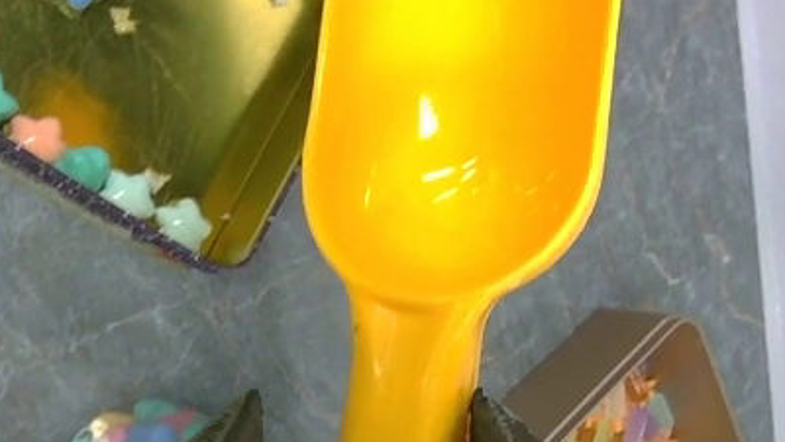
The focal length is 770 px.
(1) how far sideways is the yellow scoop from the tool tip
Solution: Right: 1.7 cm
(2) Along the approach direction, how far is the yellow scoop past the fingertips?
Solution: Approximately 4.1 cm
